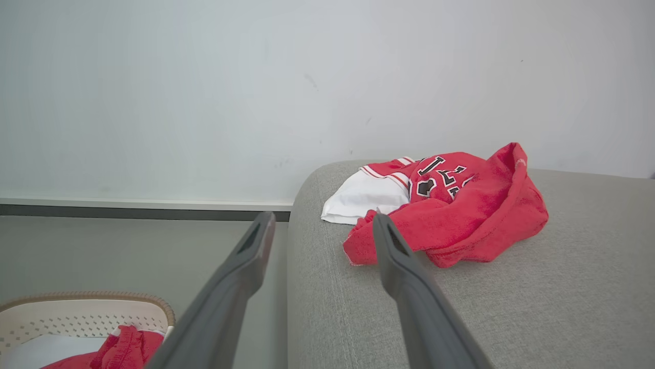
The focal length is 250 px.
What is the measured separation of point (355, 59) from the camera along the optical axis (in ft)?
1.872

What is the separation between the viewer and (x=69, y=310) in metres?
0.386

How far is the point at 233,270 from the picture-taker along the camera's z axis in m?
0.078

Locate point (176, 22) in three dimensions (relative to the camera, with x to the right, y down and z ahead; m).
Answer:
(-0.306, -0.370, 0.494)

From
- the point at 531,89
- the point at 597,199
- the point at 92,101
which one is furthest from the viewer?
the point at 531,89

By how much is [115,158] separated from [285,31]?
0.534 meters

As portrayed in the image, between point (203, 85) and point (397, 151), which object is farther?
point (397, 151)

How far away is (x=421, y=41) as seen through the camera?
0.563 m

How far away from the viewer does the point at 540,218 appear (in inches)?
9.78

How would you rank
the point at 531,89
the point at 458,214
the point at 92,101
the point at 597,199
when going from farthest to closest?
the point at 531,89, the point at 92,101, the point at 597,199, the point at 458,214

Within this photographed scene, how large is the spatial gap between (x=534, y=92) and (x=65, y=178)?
129.0 centimetres

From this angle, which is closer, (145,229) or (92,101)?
(92,101)

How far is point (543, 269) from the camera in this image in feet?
0.788

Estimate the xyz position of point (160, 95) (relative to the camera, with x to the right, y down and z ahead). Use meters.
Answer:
(-0.383, -0.249, 0.566)

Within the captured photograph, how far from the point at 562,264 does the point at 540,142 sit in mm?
695

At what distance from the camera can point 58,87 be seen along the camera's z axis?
526 mm

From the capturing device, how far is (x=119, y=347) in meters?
0.381

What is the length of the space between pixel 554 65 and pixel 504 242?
2.277 ft

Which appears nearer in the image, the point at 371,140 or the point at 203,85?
the point at 203,85

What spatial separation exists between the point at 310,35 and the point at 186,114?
0.343 meters

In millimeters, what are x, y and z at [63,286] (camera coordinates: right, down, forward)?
(-594, 187, 534)

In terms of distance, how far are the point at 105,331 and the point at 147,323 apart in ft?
0.271

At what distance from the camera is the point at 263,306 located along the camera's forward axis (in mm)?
571
